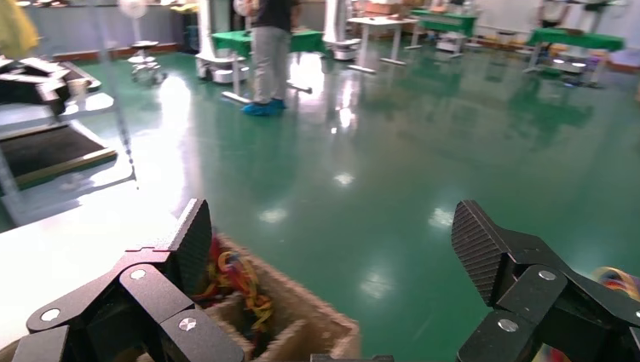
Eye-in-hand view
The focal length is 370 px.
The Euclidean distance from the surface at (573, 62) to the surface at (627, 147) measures 365 centimeters.
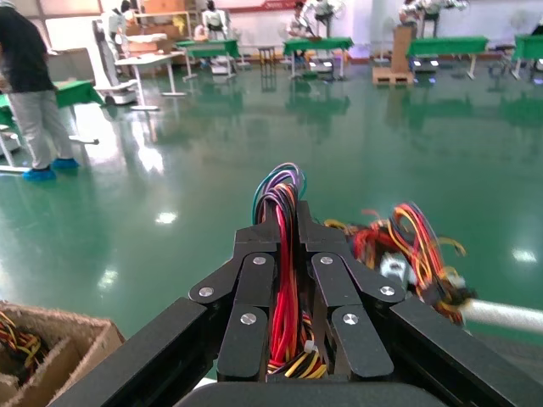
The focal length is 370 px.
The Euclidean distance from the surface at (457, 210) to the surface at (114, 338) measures 272 centimeters.
